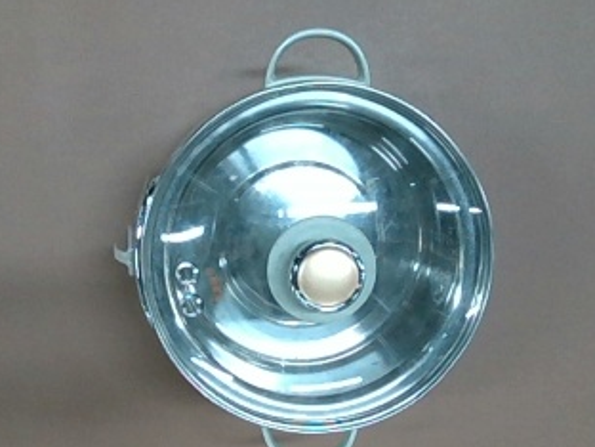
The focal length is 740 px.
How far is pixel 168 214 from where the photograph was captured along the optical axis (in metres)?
0.502

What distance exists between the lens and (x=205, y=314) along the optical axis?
21.65 inches

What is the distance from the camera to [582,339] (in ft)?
2.191

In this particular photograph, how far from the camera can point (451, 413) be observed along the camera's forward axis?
0.661 metres

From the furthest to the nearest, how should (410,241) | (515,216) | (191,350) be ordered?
(515,216) → (410,241) → (191,350)

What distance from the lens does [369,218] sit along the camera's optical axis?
0.594 metres

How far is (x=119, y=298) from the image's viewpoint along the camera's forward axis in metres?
0.621

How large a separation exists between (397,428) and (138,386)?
233mm

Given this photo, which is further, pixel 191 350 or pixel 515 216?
pixel 515 216

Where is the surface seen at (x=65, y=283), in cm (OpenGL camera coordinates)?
(-19.8, -5.1, -61.5)

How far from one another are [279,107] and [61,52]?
21.1 cm

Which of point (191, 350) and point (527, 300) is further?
point (527, 300)

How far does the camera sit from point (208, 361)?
1.704ft

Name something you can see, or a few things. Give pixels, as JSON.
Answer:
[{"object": "glass lid", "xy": [327, 277]}]

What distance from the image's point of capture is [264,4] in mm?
612

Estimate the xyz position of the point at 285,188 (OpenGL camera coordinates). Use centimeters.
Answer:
(-1.1, 2.7, -59.1)

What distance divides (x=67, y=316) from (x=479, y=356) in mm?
361

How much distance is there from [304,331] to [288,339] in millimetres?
13
